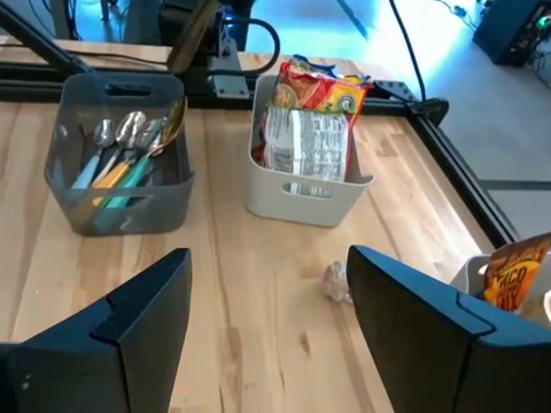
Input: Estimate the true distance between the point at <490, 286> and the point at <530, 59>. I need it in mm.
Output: 3538 millimetres
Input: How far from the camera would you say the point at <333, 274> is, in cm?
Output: 38.7 centimetres
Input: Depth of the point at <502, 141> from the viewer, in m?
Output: 2.331 metres
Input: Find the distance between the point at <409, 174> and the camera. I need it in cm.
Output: 55.5 centimetres
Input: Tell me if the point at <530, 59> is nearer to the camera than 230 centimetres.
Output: No
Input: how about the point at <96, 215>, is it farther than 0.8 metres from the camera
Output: No
